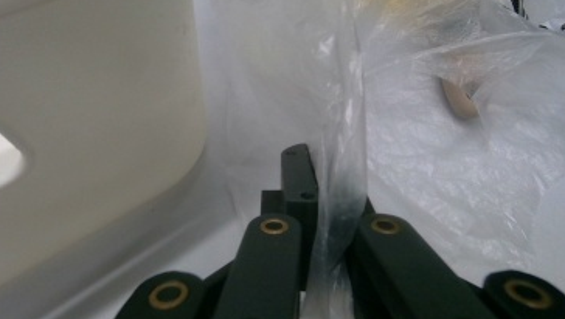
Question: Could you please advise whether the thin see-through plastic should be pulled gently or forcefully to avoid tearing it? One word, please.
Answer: Gently

Question: please estimate depth for the surface at [10, 129]
Round it.
Answer: 3 inches

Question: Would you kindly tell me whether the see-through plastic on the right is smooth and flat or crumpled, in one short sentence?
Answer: The plastic is crumpled, with many wrinkles and folds.

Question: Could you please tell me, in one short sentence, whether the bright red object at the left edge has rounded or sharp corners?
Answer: The object at the left edge is actually off-white rather than red, and its visible corner is rounded.

